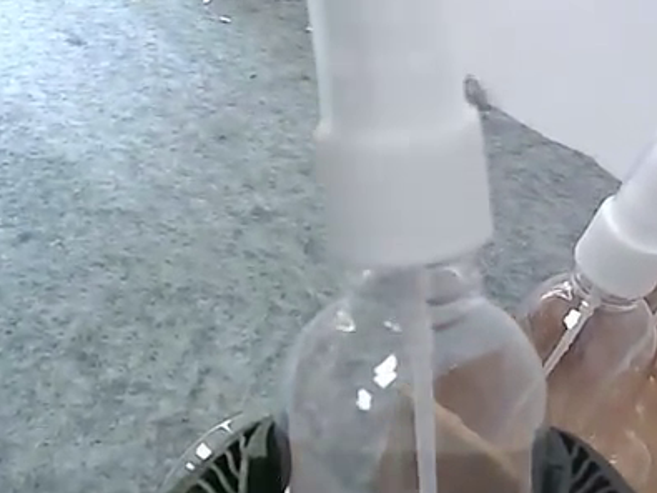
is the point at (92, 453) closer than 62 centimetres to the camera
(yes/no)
yes

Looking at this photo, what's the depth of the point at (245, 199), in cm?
37.5 centimetres

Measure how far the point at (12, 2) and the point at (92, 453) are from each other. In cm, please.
37.0 centimetres

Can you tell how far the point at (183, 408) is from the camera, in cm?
26.8 centimetres

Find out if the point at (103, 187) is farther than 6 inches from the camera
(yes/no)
yes

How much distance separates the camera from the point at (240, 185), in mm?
384 millimetres

